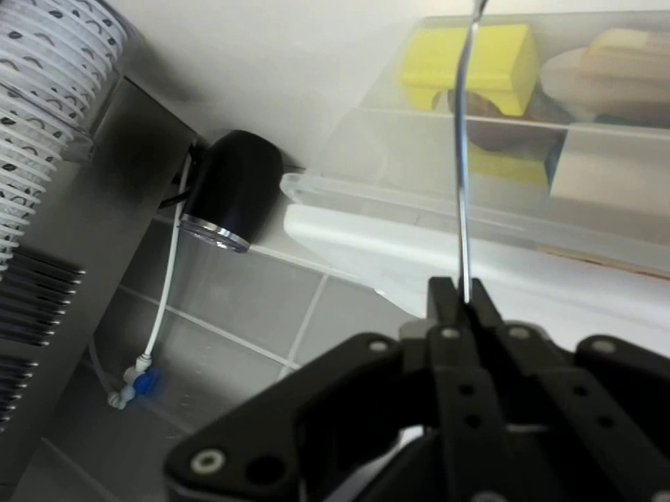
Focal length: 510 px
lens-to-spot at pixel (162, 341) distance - 61.3cm.
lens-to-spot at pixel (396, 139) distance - 24.7cm.
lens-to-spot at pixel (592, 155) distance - 22.0cm.
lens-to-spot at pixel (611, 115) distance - 25.1cm.
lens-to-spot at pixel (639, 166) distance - 20.8cm.
